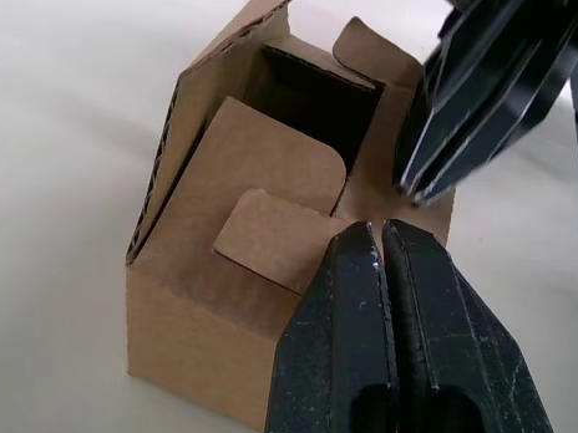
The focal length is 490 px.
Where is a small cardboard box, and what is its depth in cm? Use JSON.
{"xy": [274, 153], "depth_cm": 10.6}
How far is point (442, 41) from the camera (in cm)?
12.5
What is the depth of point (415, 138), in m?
0.109
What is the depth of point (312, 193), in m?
0.105
